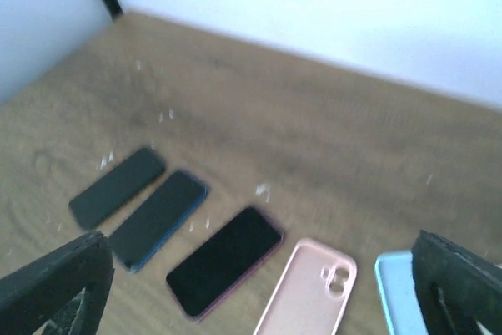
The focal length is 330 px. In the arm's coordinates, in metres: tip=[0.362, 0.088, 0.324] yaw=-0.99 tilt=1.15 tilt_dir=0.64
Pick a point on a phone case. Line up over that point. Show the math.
Phone case: pixel (308, 301)
Spot straight below the gripper: below the picture
Offset right in the picture ≈ 0.010 m
Offset up in the picture ≈ 0.059 m
Picture right, in the arm's axes = (cos(yaw), sin(yaw)) = (cos(-0.99), sin(-0.99)) = (0.549, -0.836)
Picture up, in the arm's axes = (-sin(yaw), cos(yaw)) = (0.836, 0.549)
Move = offset right × picture right + offset up × picture up = 0.010 × (0.549, -0.836) + 0.059 × (0.836, 0.549) = (0.055, 0.024) m
New position = tip + move = (0.362, 0.088) + (0.055, 0.024) = (0.417, 0.112) m
Distance to move = √(0.055² + 0.024²) = 0.060 m
Lined up already (within 0.02 m)? 0.060 ≥ 0.02, so no
